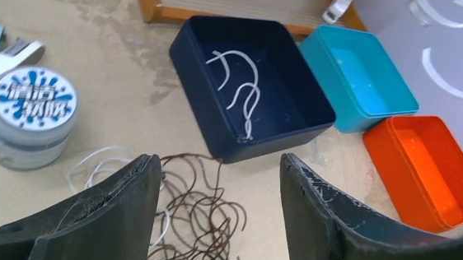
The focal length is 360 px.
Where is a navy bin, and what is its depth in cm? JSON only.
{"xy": [294, 115], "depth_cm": 53.6}
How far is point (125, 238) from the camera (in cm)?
10.0
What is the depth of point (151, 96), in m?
0.422
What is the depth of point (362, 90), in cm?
68.2
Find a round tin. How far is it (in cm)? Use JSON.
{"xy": [32, 111], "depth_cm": 27.0}
